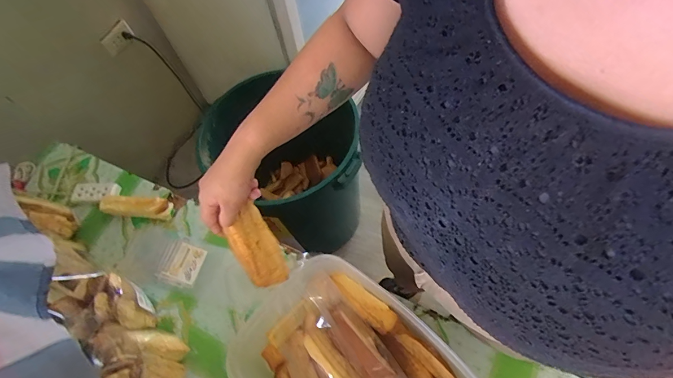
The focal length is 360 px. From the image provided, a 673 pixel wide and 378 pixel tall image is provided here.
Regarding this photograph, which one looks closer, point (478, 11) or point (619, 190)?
point (619, 190)

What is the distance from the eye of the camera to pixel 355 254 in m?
1.300

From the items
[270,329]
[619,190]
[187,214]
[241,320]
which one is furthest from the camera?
[187,214]

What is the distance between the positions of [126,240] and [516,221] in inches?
31.25

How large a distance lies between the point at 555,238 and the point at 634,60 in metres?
0.084

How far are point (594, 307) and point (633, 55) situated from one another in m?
0.116

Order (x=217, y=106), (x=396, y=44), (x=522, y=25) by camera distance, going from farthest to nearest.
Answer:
(x=217, y=106)
(x=396, y=44)
(x=522, y=25)

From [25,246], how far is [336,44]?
1.673ft

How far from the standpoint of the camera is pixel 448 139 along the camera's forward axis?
207 mm

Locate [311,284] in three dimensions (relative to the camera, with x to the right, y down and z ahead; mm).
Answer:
(-42, 158, 600)

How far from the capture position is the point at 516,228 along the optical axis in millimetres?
193

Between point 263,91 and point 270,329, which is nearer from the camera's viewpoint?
point 270,329

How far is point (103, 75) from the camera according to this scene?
123.5 cm

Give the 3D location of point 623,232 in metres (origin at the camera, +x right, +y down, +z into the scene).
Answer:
(0.126, 0.019, 0.159)

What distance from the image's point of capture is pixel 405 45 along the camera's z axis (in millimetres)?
227

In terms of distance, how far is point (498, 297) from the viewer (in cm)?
21.3

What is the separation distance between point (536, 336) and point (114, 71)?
1.455 meters

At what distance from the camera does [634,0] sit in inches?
5.50

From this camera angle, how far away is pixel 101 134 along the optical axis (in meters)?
1.457

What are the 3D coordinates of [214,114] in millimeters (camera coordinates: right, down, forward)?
(-359, -221, 1066)

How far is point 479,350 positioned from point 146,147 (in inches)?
65.87

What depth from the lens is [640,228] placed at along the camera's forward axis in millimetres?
153

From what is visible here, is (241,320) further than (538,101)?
Yes
